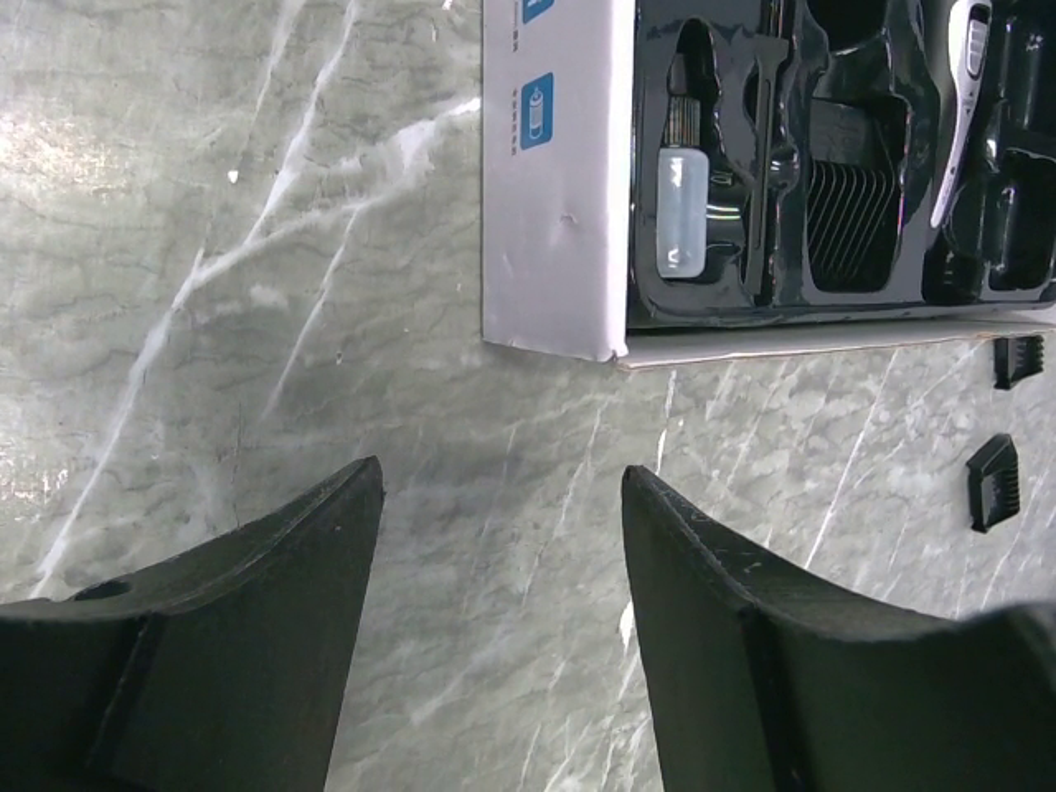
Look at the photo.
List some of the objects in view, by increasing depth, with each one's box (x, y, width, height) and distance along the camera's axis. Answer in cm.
- white cardboard box: [483, 0, 573, 368]; 14.7 cm
- small clear bottle: [657, 56, 53, 223]; 15.8 cm
- black plastic tray: [629, 0, 427, 330]; 19.8 cm
- black comb attachment: [995, 335, 49, 56]; 38.2 cm
- black comb attachment: [967, 434, 54, 99]; 38.3 cm

